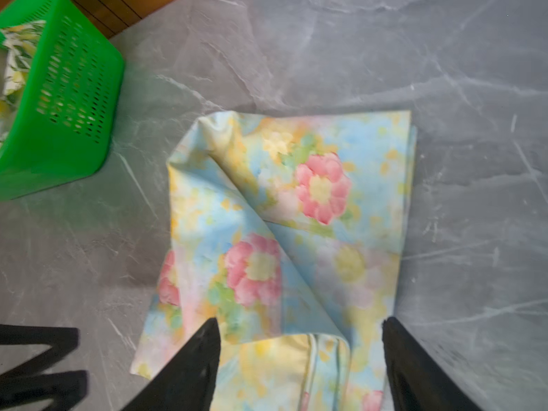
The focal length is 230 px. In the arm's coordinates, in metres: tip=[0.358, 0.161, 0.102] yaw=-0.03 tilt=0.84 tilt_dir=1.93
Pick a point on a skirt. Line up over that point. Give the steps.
Skirt: at (300, 217)
Going straight down, the gripper lands at: (340, 305)
Offset right in the image ≈ -0.027 m
Offset up in the image ≈ 0.059 m
Image right, in the arm's axes = (cos(yaw), sin(yaw)) = (cos(-0.03), sin(-0.03)) = (1.000, -0.030)
Image up, in the arm's axes = (-sin(yaw), cos(yaw)) = (0.030, 1.000)
Move = offset right × image right + offset up × image up = -0.027 × (1.000, -0.030) + 0.059 × (0.030, 1.000) = (-0.025, 0.060) m
Target = tip + move = (0.358, 0.161) + (-0.025, 0.060) = (0.333, 0.221) m
Distance to move = √((-0.025)² + 0.060²) = 0.065 m
Already lined up (within 0.02 m)? 0.065 ≥ 0.02, so no
